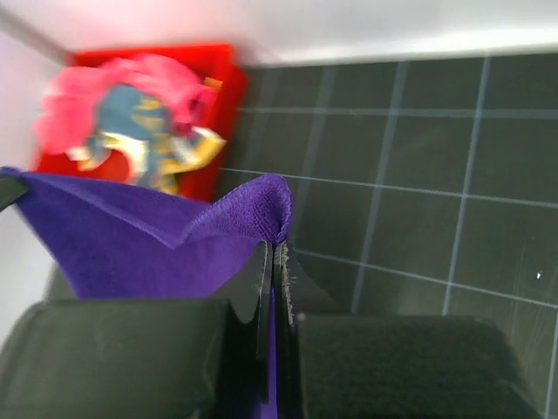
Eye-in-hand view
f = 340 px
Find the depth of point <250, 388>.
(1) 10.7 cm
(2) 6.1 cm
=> 2
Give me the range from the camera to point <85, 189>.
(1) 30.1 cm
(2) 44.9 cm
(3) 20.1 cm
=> 3
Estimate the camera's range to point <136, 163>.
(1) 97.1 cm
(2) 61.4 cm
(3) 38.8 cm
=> 2
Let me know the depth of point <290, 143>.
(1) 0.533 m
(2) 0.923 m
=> 1
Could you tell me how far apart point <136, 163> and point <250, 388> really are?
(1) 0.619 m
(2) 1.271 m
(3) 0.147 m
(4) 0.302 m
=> 1
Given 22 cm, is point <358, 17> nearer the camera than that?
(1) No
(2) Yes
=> 1
